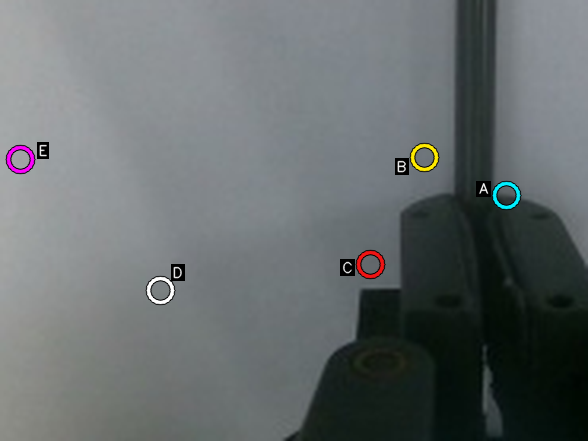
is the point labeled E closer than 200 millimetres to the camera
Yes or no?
yes

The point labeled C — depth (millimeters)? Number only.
110

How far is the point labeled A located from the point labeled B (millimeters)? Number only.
14

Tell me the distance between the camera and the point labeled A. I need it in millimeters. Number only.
102

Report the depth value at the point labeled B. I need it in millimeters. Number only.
105

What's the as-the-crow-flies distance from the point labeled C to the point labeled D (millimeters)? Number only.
36

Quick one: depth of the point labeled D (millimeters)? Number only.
120

